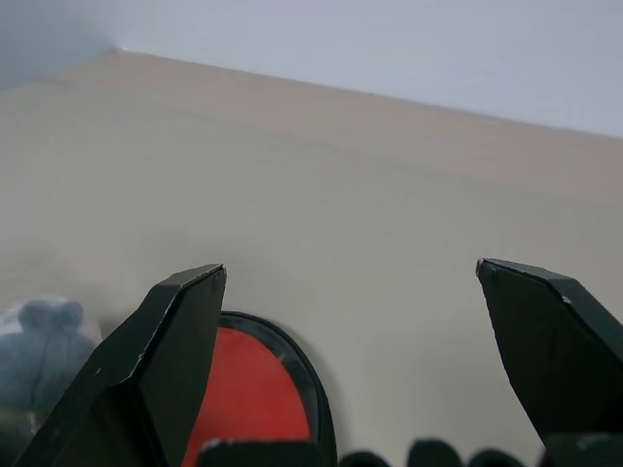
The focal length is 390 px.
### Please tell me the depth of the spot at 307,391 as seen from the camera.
about 252 mm

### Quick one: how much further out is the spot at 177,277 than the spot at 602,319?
about 21 mm

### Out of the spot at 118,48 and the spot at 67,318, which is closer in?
the spot at 67,318

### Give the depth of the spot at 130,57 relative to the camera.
about 815 mm

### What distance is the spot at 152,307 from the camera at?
about 71 mm

